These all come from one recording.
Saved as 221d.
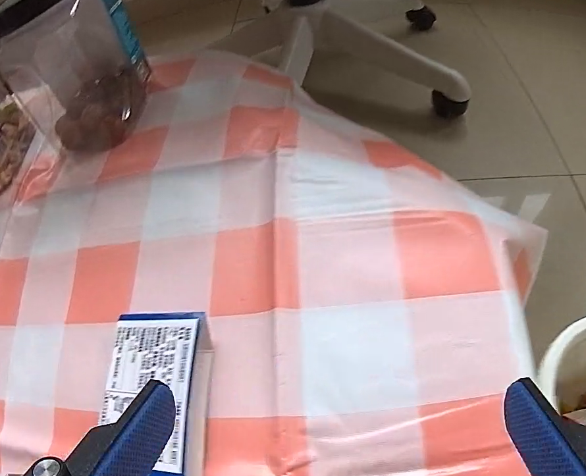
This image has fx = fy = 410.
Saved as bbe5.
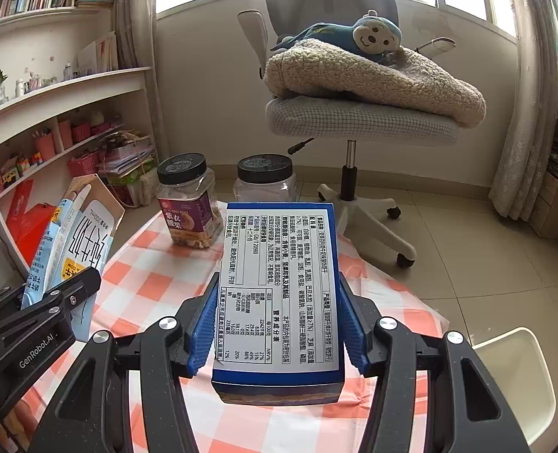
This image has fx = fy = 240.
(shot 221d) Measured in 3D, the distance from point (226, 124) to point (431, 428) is 25 centimetres.
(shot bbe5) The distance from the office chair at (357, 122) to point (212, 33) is 105 centimetres.
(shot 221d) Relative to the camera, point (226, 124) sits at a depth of 30 centimetres.
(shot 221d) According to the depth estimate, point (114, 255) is 26 centimetres from the camera.
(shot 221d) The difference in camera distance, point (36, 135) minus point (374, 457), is 20 centimetres.
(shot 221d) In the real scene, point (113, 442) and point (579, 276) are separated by 57 centimetres, point to point.
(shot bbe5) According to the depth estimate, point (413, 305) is 32 centimetres from the camera.
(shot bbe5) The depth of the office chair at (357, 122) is 39 centimetres.
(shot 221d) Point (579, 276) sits 45 centimetres from the camera.
